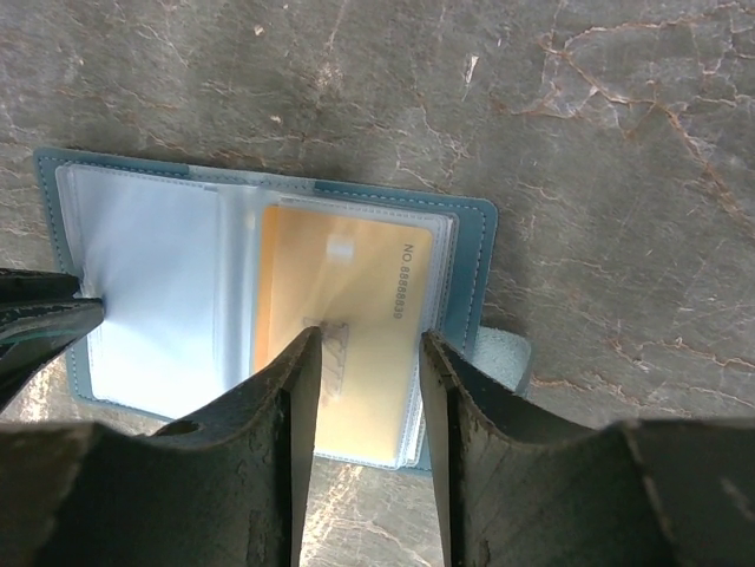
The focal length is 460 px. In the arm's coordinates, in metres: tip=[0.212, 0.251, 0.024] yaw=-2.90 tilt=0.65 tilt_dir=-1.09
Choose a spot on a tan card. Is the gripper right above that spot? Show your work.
Tan card: pixel (349, 277)
Where the gripper would land: (372, 332)
Gap right in the image ≈ -0.008 m
Gap up in the image ≈ 0.019 m
Image right, in the arm's axes = (cos(yaw), sin(yaw)) = (cos(-2.90), sin(-2.90)) = (-0.971, -0.239)
Image up, in the arm's axes = (-sin(yaw), cos(yaw)) = (0.239, -0.971)
Move = gap right · image right + gap up · image up = -0.008 · (-0.971, -0.239) + 0.019 · (0.239, -0.971) = (0.012, -0.017) m
New position = tip + move = (0.212, 0.251) + (0.012, -0.017) = (0.224, 0.234) m
Distance to move = √(0.012² + (-0.017)²) = 0.021 m
Lined up (within 0.02 m)? 0.021 ≥ 0.02, so no
